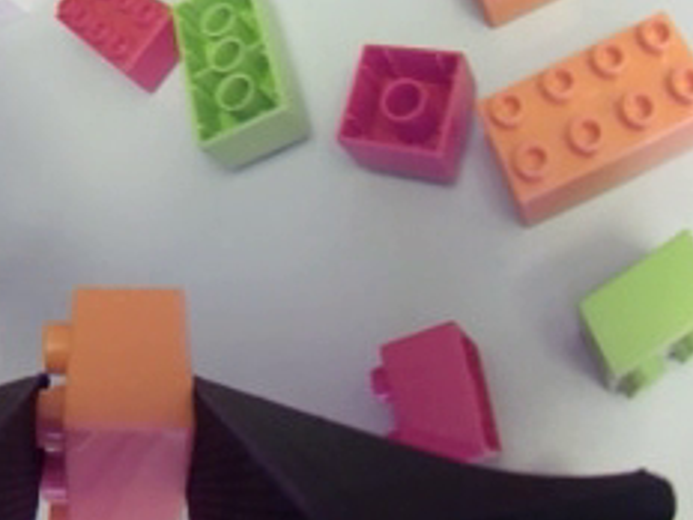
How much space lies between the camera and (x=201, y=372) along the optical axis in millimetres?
208

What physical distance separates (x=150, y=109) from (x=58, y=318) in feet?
0.287

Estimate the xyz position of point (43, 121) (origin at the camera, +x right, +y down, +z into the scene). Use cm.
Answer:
(-13.1, -6.1, 27.2)

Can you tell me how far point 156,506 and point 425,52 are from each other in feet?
0.446

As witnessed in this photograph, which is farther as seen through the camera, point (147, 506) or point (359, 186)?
point (359, 186)

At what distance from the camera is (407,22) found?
0.710 feet

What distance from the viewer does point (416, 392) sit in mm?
152

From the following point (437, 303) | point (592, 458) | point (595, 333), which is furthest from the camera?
point (437, 303)

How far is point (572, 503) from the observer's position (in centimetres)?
5.4

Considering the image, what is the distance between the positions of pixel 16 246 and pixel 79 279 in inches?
1.66

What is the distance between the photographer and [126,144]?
0.248 m

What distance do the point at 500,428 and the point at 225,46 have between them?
14.6 cm

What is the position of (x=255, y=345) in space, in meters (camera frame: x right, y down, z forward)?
(-0.027, 0.026, 0.204)

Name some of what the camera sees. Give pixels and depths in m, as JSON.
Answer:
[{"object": "orange brick", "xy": [126, 413], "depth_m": 0.109}, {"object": "magenta brick", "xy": [407, 112], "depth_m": 0.195}, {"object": "lime brick", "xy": [228, 64], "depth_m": 0.220}]

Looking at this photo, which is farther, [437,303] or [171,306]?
[437,303]

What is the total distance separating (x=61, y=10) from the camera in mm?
255

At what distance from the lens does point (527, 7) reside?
198 mm

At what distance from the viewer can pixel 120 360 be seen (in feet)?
0.397
